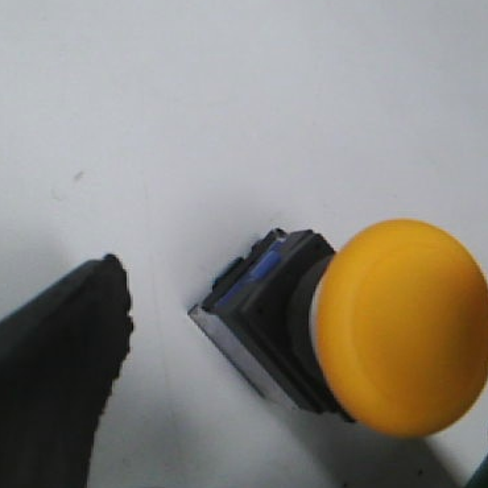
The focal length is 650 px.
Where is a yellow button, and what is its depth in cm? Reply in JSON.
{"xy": [405, 319], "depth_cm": 11.9}
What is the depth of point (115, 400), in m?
0.16
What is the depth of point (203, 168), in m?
0.19
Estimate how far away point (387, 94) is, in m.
0.22
